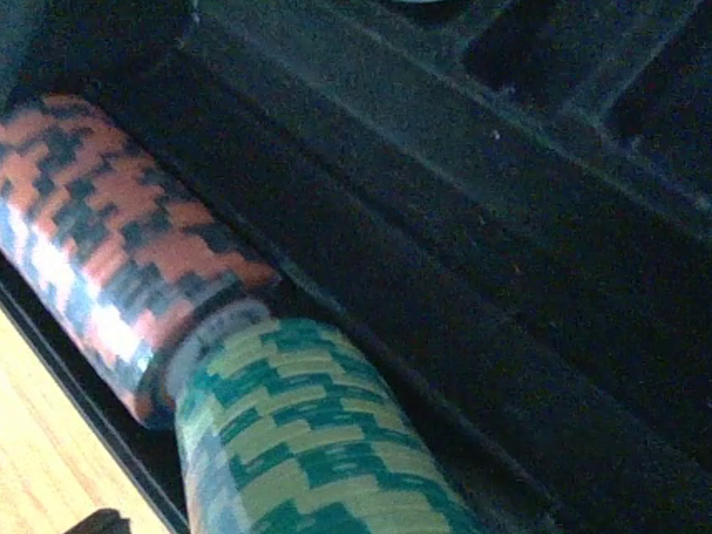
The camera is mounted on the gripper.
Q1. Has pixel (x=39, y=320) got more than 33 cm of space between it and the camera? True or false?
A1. False

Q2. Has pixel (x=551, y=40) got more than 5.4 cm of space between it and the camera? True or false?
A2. True

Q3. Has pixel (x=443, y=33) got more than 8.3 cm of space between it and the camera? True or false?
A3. True

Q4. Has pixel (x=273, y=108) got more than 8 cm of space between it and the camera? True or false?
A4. True

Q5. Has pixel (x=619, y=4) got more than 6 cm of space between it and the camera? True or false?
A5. True

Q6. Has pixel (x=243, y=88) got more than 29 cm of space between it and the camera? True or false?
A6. False

